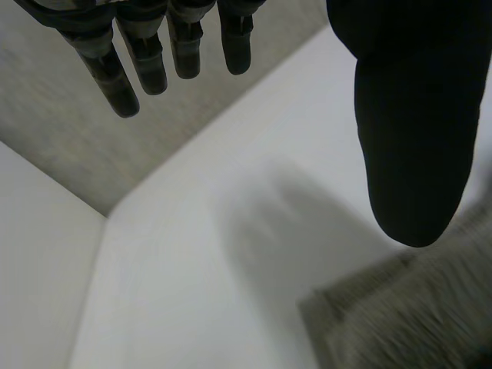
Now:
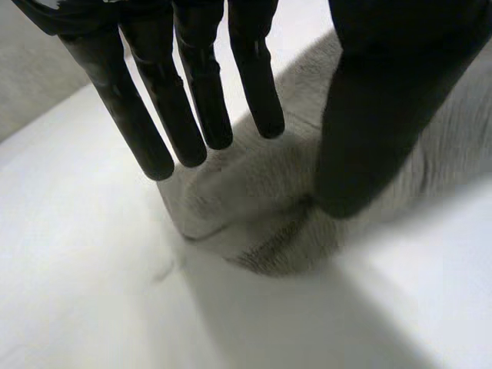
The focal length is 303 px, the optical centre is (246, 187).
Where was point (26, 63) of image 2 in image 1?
[143, 118]
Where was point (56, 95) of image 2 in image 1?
[170, 146]
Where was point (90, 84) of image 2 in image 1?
[203, 131]
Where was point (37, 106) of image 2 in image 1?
[153, 160]
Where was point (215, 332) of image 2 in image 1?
out of view
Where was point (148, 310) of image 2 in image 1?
out of view
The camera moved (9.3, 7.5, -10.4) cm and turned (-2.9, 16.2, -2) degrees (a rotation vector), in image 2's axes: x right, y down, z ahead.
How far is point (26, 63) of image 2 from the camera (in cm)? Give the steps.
Match in image 1: (143, 118)
Lens distortion: small
With the camera's turn undone = (143, 118) rotated by (2.9, -16.2, 2) degrees = (35, 84)
Shift in y = 84 - 63 = 21 px
Pixels from centre = 84 - 187 = -103 px
Depth = (focal length · move down - pixels from centre · move ahead) / shift = (303 · 7.5 - (-103) · (-10.4)) / 21 = (2272.5 - 1071.2) / 21 = 1201.3 / 21 = 57.2 cm
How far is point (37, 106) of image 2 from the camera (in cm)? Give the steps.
Match in image 1: (153, 160)
Lens distortion: small
With the camera's turn undone = (153, 160) rotated by (2.9, -16.2, 2) degrees = (48, 134)
Shift in y = 134 - 106 = 28 px
Pixels from centre = 134 - 187 = -53 px
Depth = (focal length · move down - pixels from centre · move ahead) / shift = (303 · 7.5 - (-53) · (-10.4)) / 28 = (2272.5 - 551.2) / 28 = 1721.3 / 28 = 61.5 cm
